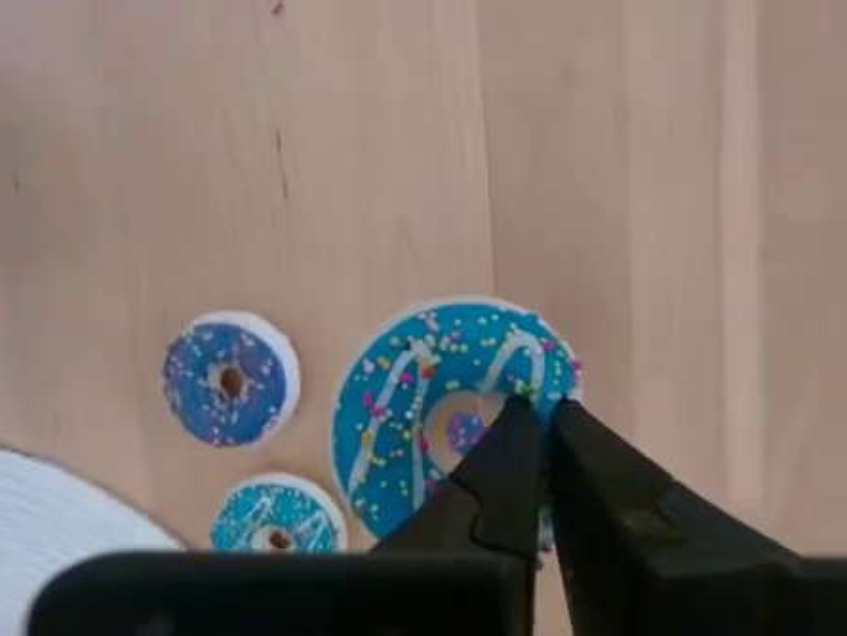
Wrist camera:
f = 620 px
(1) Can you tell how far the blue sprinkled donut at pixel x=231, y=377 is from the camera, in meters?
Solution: 0.220 meters
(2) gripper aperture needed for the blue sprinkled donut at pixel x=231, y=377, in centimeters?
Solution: 4.7 centimeters
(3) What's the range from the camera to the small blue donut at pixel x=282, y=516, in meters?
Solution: 0.222 meters
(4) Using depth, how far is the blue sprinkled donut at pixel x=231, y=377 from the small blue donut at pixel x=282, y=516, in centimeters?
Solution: 5.4 centimeters
